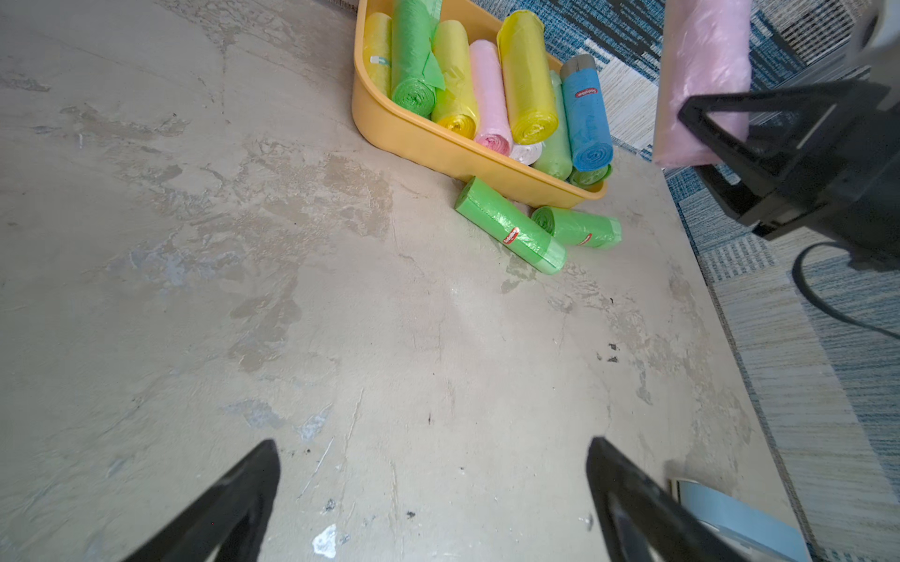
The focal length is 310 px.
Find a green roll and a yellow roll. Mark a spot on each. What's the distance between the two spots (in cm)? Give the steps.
Green roll: at (483, 205), depth ≈ 34.5 cm
Yellow roll: at (529, 98), depth ≈ 31.8 cm
Difference in the image plane ≈ 10.6 cm
Depth difference = 34.5 - 31.8 = 2.7 cm
Distance = √(difference in the image plane² + depth difference²) = √(10.6² + 2.7²) = 10.9 cm
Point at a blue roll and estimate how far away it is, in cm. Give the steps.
Location: (582, 96)
Edges: (578, 55), (595, 170)
Apparent size = √((595 - 578)² + (170 - 55)²) = 116 px
Actual size ≈ 14.8 cm
Depth = focal length · actual size / apparent size = 310 · 14.8 / 116 = 39.6 cm
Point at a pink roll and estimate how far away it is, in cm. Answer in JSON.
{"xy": [495, 135], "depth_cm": 31.2}
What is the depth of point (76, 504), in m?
0.169
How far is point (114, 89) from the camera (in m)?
0.243
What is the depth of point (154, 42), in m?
0.271
